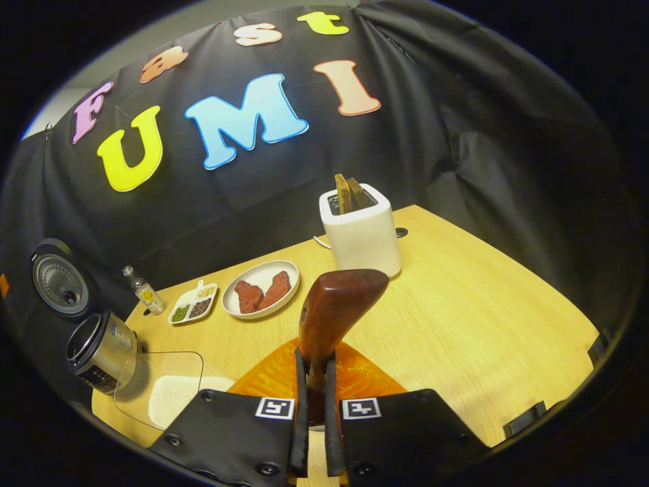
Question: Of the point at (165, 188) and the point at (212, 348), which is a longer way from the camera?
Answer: the point at (165, 188)

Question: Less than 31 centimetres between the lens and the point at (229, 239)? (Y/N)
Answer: N

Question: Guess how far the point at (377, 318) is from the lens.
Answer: 31.8 centimetres

